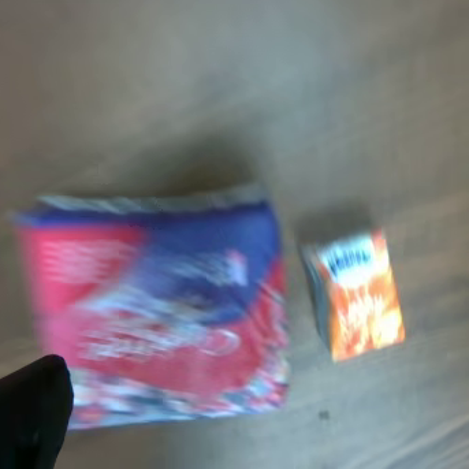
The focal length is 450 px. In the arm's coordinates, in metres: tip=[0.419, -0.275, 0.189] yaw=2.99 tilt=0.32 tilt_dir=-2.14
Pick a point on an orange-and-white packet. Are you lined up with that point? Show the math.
Orange-and-white packet: pixel (358, 317)
Spot straight below the gripper: (257, 244)
Gap right in the picture ≈ 0.064 m
Gap up in the picture ≈ -0.052 m
Picture right, in the arm's axes = (cos(yaw), sin(yaw)) = (cos(2.99), sin(2.99)) = (-0.989, 0.151)
Picture up, in the arm's axes = (-sin(yaw), cos(yaw)) = (-0.151, -0.989)
Move = gap right * picture right + gap up * picture up = 0.064 * (-0.989, 0.151) + (-0.052) * (-0.151, -0.989) = (-0.055, 0.061) m
Goal = tip + move = (0.419, -0.275) + (-0.055, 0.061) = (0.364, -0.214) m
Distance to move = sqrt((-0.055)^2 + 0.061^2) = 0.082 m
Lined up (within 0.02 m)? 0.082 >= 0.02, so no
